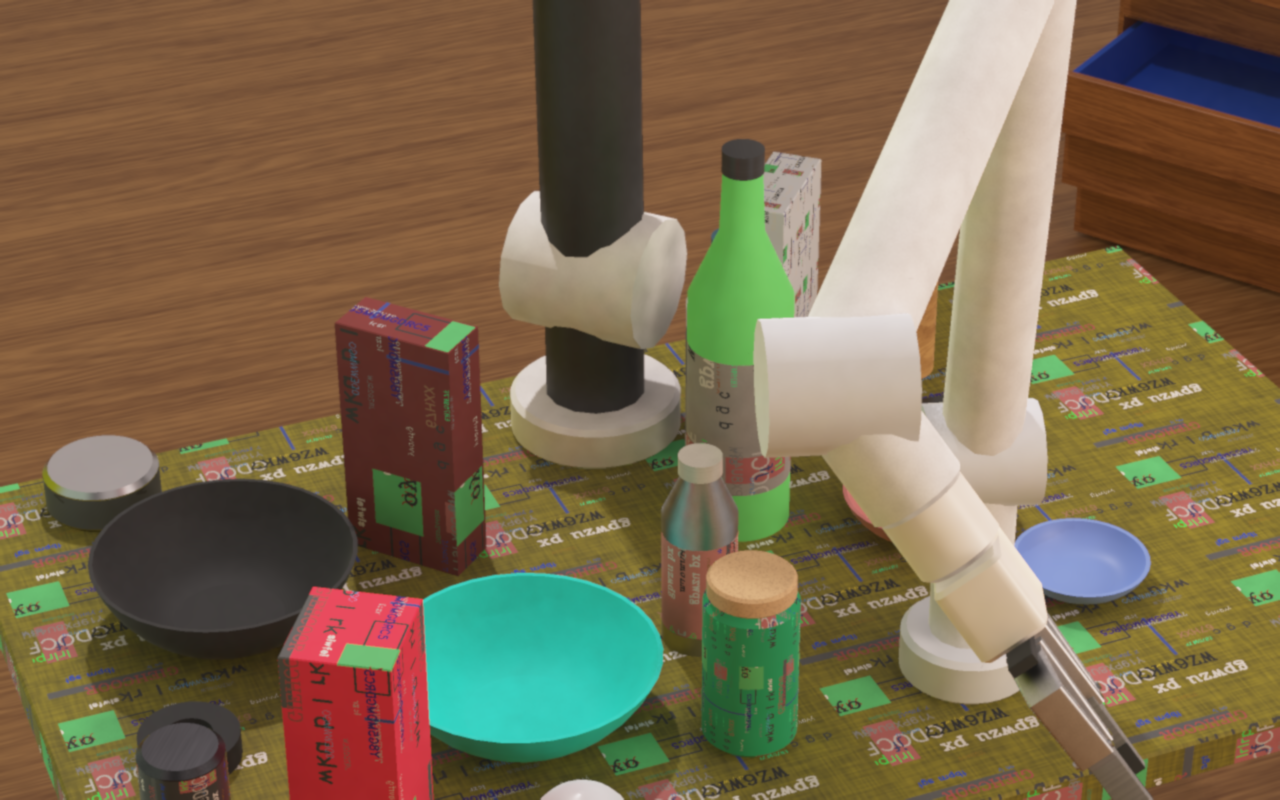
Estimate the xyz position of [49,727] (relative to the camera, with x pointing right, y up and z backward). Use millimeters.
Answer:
(-394, -219, -1979)

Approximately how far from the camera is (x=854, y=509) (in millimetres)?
2142

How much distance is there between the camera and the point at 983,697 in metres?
1.989

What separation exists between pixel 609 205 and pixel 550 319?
0.108 metres

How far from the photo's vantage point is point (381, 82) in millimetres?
4229

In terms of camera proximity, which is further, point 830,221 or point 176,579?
point 830,221

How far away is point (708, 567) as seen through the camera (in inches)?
78.87

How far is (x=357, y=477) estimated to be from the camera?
212.3cm

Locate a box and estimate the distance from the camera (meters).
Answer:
[412,434], 2.077 meters

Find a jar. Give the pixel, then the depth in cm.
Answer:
(750,653), 189.7 cm

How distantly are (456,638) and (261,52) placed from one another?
2.427 m

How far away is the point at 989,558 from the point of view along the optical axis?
1470 mm

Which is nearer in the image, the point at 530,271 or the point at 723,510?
the point at 723,510

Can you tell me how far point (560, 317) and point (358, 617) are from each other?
1.543 ft

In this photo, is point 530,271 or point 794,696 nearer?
point 794,696

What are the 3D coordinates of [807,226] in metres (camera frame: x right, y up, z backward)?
(0.128, 0.133, -2.269)

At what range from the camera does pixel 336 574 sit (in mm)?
2073

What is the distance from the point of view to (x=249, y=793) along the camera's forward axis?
75.60 inches

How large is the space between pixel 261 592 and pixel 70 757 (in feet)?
0.685
